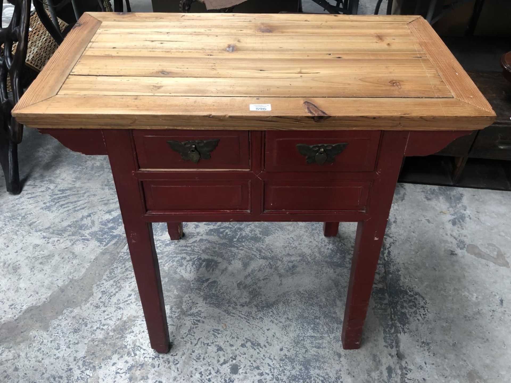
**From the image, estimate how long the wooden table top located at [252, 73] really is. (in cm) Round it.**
92 cm

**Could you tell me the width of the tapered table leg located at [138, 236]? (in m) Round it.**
0.06 m

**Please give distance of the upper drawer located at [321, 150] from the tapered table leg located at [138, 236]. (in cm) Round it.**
45 cm

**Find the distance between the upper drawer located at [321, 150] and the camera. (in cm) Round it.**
123 cm

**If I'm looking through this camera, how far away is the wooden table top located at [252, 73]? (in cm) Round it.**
130 cm

